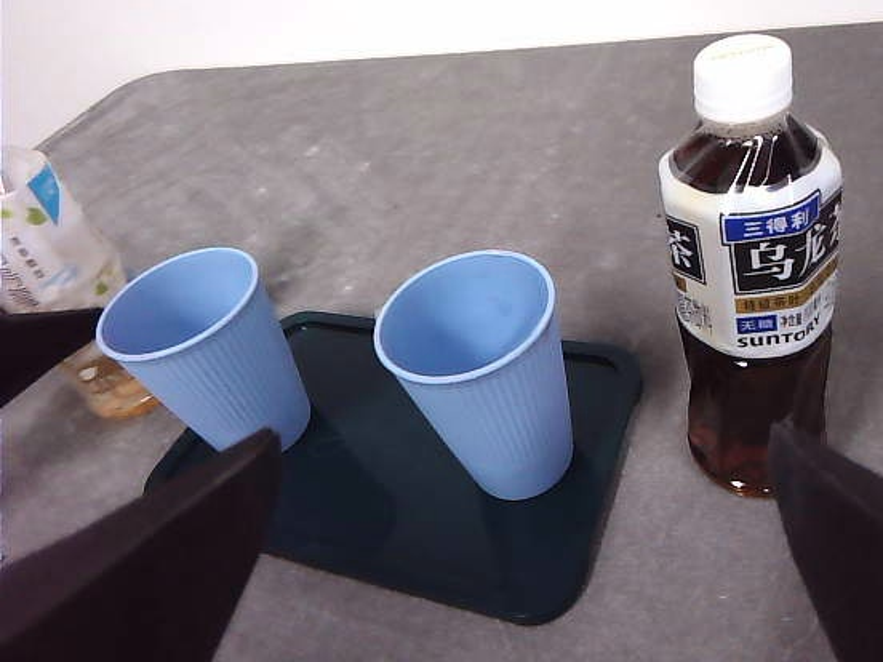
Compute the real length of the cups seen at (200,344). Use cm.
Roughly 12.2 cm.
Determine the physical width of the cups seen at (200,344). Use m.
Around 0.077 m, I'd say.
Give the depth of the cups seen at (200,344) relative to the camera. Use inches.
Maybe 13.6 in.
